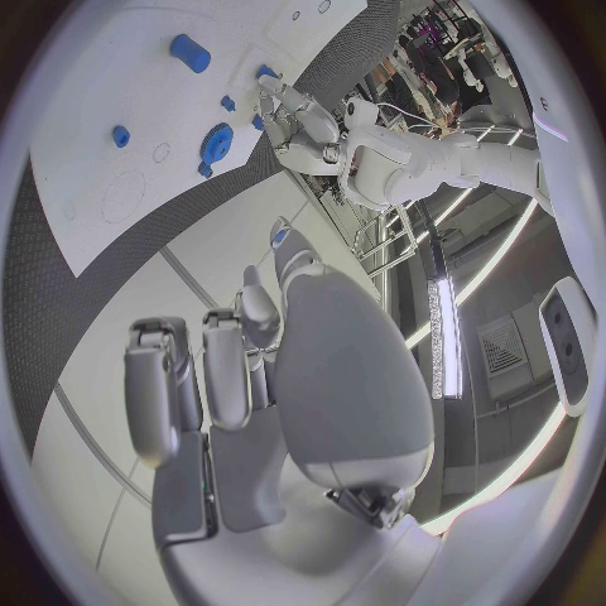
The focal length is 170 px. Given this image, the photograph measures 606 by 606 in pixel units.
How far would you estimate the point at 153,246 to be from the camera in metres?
0.26

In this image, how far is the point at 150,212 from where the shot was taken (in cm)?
19.2

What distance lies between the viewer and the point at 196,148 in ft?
0.60

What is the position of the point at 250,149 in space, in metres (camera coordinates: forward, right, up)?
(0.328, -0.110, 0.288)

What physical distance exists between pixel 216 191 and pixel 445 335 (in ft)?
2.59

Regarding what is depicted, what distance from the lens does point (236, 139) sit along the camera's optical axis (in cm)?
25.2

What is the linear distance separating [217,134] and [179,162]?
64 mm

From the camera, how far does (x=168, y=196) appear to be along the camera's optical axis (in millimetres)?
206

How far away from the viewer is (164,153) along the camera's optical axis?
139 millimetres

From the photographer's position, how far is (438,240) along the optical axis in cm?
55.9

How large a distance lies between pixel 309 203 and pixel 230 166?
1107 millimetres

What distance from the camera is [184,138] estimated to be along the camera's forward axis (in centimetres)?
15.1

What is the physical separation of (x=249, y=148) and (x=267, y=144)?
8.7cm

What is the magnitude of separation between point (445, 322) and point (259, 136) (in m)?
0.73

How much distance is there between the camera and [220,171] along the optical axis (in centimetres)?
29.6

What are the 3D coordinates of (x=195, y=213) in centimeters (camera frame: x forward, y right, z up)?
(34.3, -24.5, 17.1)

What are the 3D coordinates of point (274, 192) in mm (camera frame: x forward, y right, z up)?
(1168, -172, 664)
